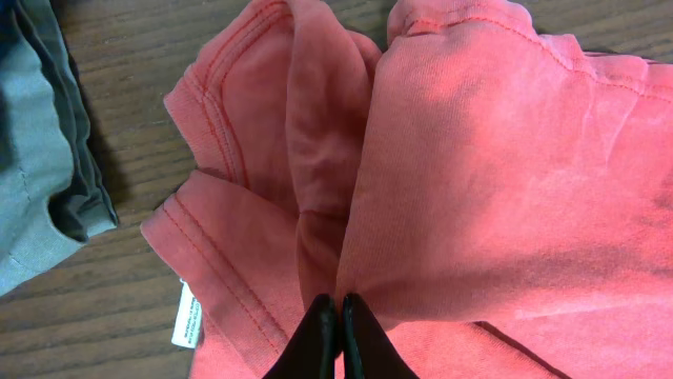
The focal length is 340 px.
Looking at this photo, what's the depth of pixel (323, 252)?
Around 13.0 centimetres.
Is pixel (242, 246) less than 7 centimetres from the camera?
No.
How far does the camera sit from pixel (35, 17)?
Around 14.4 centimetres.
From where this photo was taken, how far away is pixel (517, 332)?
Around 14.9 centimetres.
